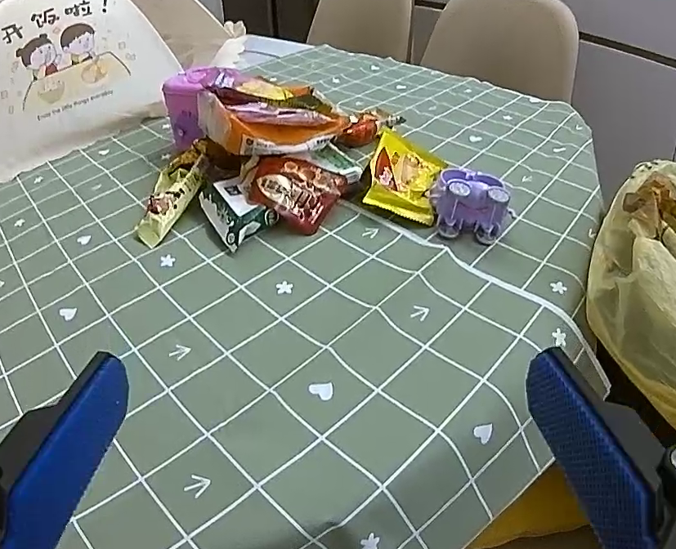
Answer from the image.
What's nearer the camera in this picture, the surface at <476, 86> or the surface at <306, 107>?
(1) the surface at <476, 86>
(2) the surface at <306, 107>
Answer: 2
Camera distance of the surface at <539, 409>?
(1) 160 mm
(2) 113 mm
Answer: 2
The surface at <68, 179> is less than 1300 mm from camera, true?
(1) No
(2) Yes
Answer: 2
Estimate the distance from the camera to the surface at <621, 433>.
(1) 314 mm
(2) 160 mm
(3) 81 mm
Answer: 3
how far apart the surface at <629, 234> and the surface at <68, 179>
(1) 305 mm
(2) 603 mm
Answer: 2
